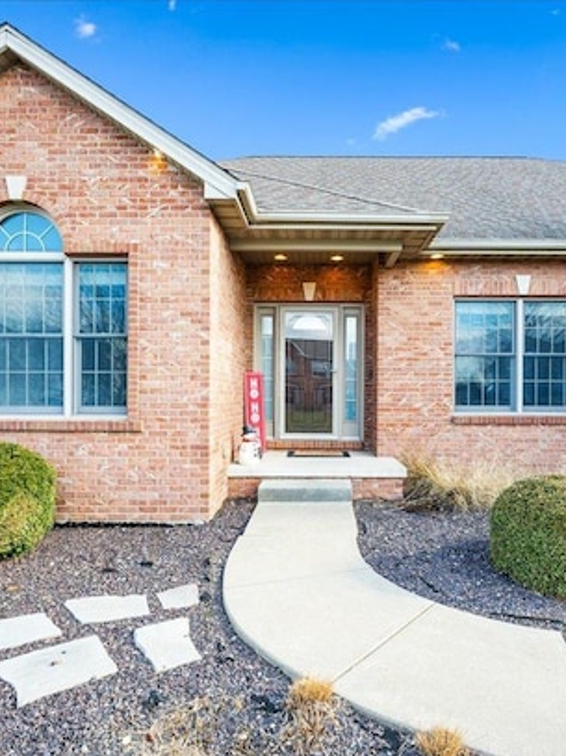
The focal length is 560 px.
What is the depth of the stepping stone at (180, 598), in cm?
420.7
